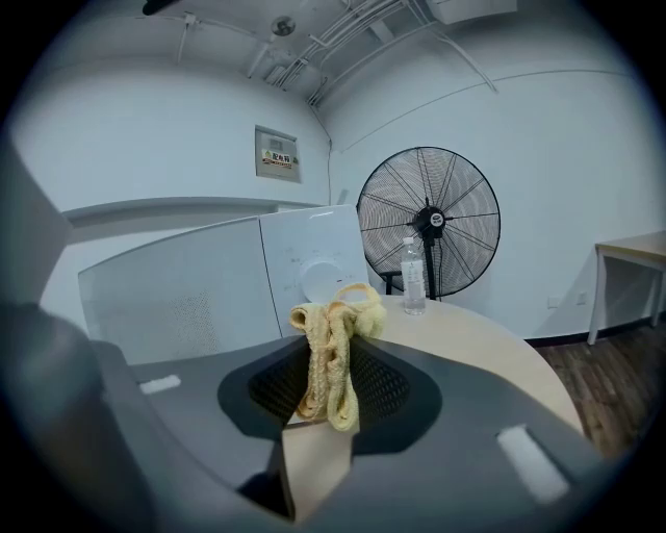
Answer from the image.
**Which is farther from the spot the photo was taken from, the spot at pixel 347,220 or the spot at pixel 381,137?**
spot at pixel 381,137

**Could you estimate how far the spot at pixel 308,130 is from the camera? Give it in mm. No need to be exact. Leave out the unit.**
1489

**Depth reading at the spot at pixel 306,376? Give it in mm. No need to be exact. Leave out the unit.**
87

